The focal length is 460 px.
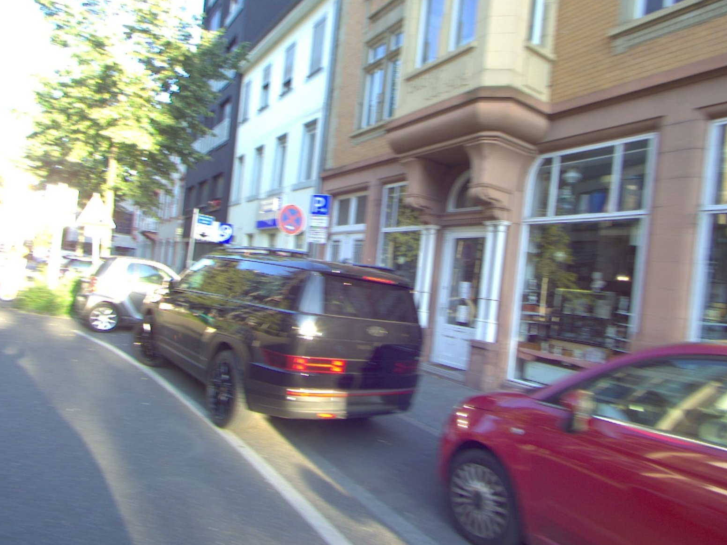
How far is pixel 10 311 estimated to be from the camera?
438 inches

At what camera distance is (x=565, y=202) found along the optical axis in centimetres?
762

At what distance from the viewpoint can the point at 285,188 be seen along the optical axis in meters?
15.8

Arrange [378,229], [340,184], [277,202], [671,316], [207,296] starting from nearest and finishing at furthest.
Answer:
1. [207,296]
2. [671,316]
3. [378,229]
4. [340,184]
5. [277,202]

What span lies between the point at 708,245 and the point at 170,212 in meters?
31.2

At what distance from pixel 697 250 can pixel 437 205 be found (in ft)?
14.3

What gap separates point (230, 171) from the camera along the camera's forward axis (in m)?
20.6

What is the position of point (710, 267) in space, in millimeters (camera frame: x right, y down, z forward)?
(4418, -63, 6105)

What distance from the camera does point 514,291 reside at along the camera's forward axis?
7917 millimetres

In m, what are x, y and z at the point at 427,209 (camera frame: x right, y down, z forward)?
(1.23, -1.16, 9.07)

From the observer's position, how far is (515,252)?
7917mm

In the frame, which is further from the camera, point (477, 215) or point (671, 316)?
point (477, 215)

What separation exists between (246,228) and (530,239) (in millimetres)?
13096

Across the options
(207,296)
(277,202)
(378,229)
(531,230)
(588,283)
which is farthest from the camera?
(277,202)

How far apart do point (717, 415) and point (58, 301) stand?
41.9 feet

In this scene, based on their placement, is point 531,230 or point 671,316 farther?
point 531,230

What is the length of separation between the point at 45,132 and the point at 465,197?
500 inches

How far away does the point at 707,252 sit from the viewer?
19.2 feet

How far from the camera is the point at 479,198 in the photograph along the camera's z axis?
24.9 ft

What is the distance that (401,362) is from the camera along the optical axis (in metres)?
4.36

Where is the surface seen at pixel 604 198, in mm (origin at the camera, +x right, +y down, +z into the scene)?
(3626, -1073, 7185)

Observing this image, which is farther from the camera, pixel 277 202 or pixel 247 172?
pixel 247 172

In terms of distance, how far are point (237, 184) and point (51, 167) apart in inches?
296
